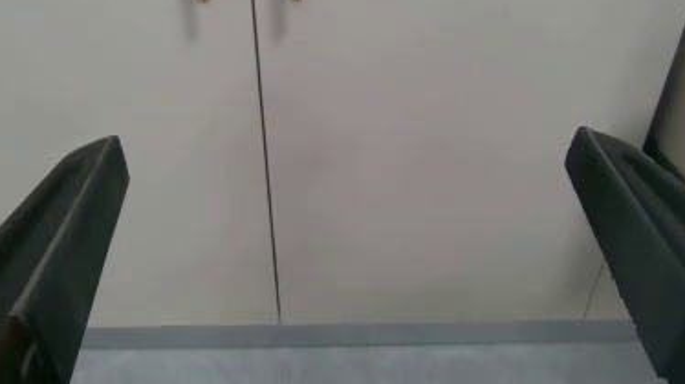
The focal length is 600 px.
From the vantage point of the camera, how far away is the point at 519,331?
0.829 metres

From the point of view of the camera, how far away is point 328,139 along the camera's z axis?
58.8cm

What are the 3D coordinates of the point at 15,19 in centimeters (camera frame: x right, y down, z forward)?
(-28.1, -14.9, 49.6)

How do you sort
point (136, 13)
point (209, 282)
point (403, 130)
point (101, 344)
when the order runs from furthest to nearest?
point (101, 344) → point (209, 282) → point (403, 130) → point (136, 13)

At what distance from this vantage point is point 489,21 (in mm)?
523

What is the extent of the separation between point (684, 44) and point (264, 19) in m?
0.376

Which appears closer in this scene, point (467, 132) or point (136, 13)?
point (136, 13)

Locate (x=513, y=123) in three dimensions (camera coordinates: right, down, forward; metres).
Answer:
(0.164, -0.066, 0.587)

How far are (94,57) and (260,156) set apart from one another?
180mm

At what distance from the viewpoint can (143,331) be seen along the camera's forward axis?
0.806 meters

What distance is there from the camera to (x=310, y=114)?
1.867ft

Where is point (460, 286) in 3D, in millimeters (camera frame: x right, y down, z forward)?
(138, 112, 723)

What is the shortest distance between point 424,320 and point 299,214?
0.758 ft

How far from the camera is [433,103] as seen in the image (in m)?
0.570

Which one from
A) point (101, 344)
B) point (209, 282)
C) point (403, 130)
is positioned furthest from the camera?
point (101, 344)

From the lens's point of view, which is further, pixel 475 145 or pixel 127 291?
pixel 127 291

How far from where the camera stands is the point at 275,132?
0.578 m

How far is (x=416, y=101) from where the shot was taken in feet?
1.861

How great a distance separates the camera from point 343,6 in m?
0.507

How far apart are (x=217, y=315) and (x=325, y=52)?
36.9 centimetres

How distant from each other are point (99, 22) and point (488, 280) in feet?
1.648

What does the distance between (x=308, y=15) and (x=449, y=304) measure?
0.401 meters

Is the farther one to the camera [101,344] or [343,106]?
[101,344]
